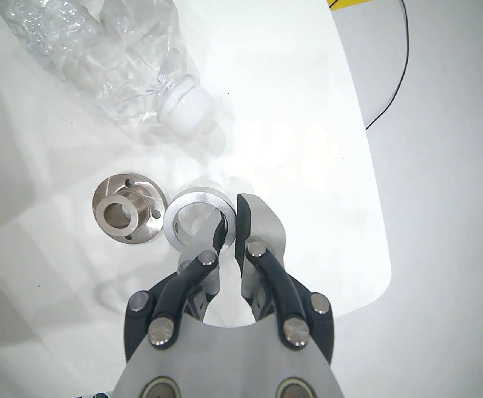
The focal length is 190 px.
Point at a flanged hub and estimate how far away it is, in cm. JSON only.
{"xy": [149, 203], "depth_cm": 14.6}
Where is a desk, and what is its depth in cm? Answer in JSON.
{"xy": [302, 132], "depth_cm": 14.6}
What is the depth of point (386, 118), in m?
0.742
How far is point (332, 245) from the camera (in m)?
0.173
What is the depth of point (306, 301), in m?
0.070
